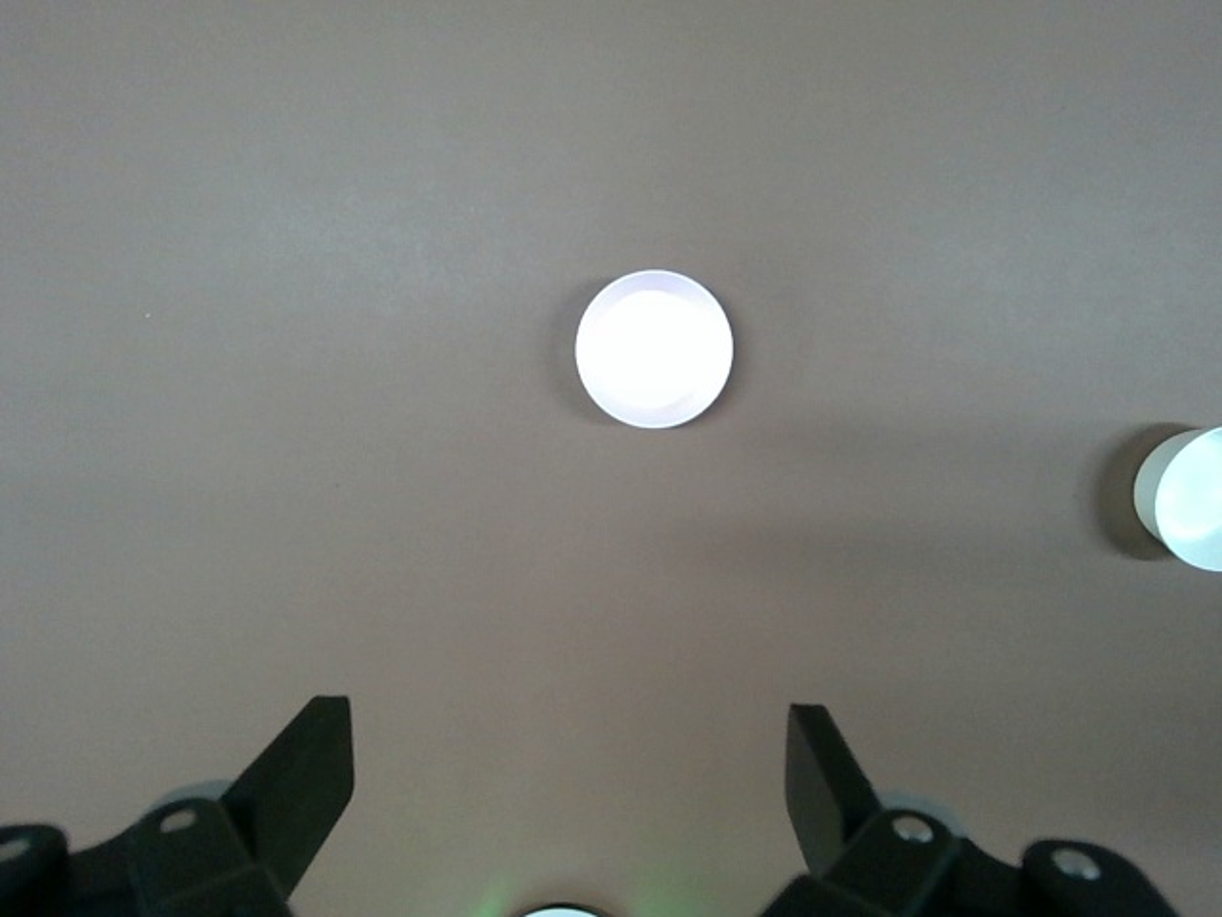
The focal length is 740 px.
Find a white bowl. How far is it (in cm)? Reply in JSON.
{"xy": [655, 342], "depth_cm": 60.7}
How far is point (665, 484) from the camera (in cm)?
62.5
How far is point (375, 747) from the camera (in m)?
0.67
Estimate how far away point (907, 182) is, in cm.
58.1
